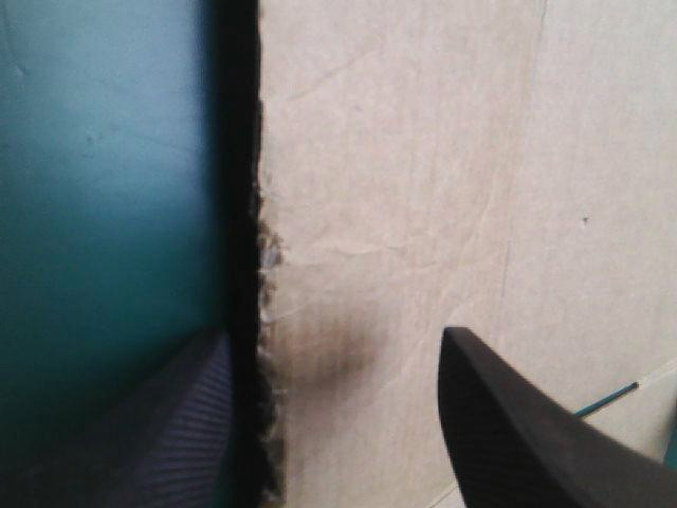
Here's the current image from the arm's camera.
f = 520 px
Does the gap between the lens and point (560, 35) exceed 0.08 m?
=> yes
Point (69, 336) is less than 0.08 m from camera, true?
=> no
Between point (21, 458) and point (560, 35), what's the distance in meters?
=> 0.173 m
dist point (672, 151) to point (62, 232) in meters?
=> 0.226 m
If you stretched a string from point (69, 336) straight to point (24, 382), how long would it be in meters?
=> 0.011 m
Please tell me the depth of point (62, 232) as seen from the camera. Measure in meters.
=> 0.095 m
